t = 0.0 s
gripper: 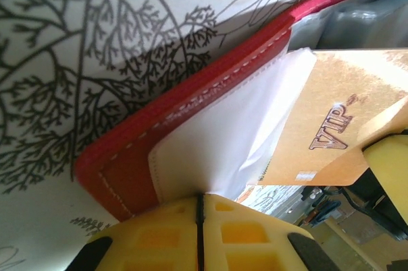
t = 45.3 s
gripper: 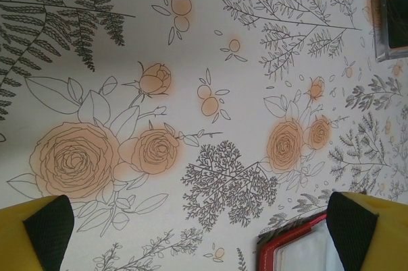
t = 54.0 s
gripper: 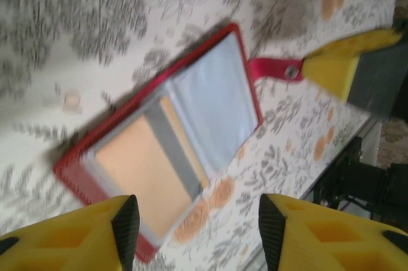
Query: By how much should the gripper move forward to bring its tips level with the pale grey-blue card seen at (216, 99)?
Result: 11.2 cm
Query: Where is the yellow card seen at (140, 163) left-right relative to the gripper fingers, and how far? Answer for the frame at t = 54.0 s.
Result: left: 3.5 cm
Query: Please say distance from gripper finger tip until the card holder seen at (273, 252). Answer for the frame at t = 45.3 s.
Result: 13.9 cm
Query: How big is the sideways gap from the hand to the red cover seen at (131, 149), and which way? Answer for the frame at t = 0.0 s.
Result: left: 1.4 cm
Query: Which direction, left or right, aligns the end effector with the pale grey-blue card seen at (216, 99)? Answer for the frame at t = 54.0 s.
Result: right
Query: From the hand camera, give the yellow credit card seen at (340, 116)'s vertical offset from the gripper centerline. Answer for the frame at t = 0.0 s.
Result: up: 3.0 cm
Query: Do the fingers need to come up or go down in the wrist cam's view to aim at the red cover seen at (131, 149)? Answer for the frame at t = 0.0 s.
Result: up
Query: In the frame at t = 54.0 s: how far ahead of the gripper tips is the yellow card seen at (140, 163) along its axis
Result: 6.2 cm
